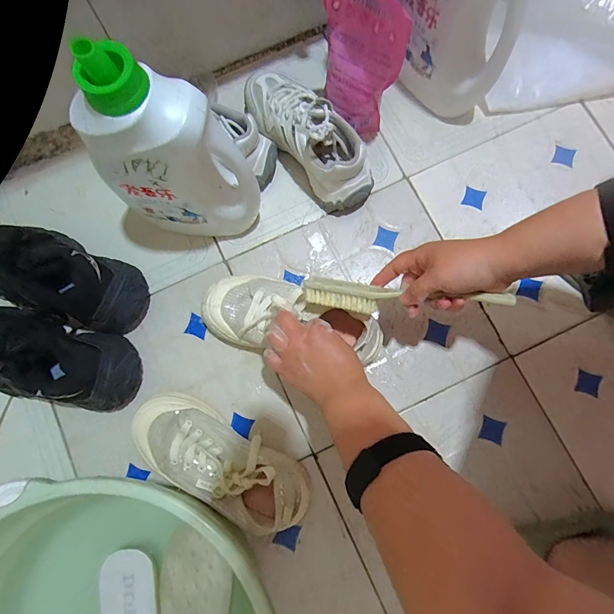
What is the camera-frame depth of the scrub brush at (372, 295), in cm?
39.6
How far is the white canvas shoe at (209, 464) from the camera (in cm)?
45.1
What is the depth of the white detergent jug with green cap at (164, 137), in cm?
40.6
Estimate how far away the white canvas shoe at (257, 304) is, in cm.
46.7
